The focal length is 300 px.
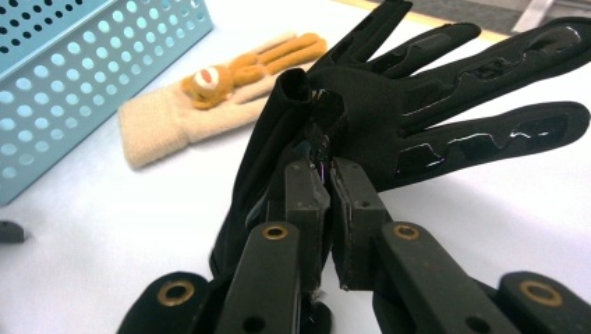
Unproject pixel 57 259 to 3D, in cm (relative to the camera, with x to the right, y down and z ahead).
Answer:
(-17.6, 6.9, 22.4)

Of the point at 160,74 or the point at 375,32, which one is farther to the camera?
the point at 160,74

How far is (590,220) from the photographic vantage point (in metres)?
0.18

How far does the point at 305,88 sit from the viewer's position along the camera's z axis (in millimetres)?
97

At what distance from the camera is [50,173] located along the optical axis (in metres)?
0.27

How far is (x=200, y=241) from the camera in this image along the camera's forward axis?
21.3 centimetres

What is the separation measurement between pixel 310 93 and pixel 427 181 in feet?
0.48

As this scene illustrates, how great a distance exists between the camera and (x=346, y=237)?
7.7cm

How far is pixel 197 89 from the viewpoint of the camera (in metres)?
0.25

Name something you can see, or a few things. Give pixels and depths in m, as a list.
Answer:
- cream glove (209, 98): 0.256 m
- black glove (431, 105): 0.092 m

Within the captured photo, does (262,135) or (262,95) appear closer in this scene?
(262,135)

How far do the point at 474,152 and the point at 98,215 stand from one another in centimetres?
25.9

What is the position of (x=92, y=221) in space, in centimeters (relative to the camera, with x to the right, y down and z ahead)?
(-15.8, 4.3, 23.6)

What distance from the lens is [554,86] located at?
0.23 m

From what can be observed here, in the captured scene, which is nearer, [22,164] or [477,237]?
[477,237]

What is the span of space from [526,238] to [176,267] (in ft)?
0.73

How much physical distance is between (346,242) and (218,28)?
33.1 centimetres

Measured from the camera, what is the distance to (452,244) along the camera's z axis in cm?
18.6
